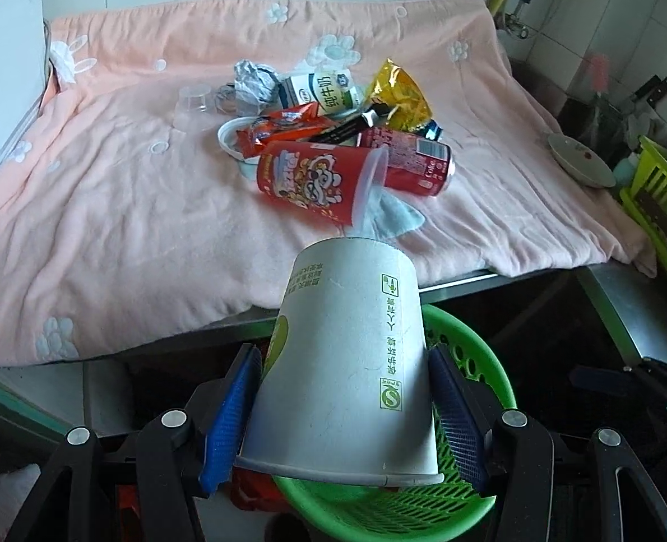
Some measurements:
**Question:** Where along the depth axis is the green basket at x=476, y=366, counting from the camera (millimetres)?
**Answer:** 367 millimetres

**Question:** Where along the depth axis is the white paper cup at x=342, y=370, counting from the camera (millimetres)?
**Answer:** 94 millimetres

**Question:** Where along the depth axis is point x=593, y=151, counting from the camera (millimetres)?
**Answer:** 641 millimetres

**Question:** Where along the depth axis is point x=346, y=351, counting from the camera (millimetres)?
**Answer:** 98 millimetres

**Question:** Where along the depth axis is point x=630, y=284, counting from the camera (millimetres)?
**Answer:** 403 millimetres

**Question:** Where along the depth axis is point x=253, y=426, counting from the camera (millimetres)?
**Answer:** 90 millimetres

